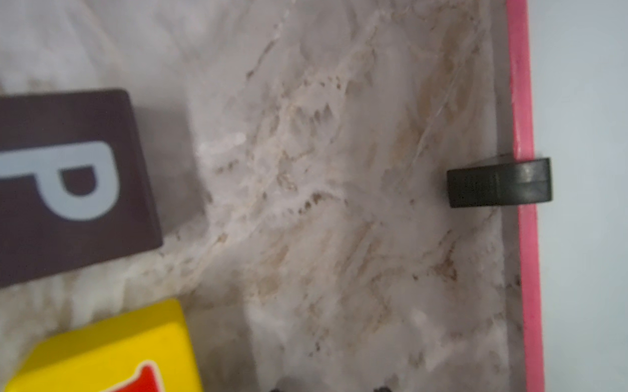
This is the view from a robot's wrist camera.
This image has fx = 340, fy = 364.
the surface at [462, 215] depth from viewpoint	12.9 centimetres
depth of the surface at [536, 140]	10.9 centimetres
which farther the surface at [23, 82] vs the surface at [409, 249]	the surface at [409, 249]
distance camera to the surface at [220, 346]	9.0 centimetres
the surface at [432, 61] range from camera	12.2 centimetres
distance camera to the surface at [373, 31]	11.1 centimetres
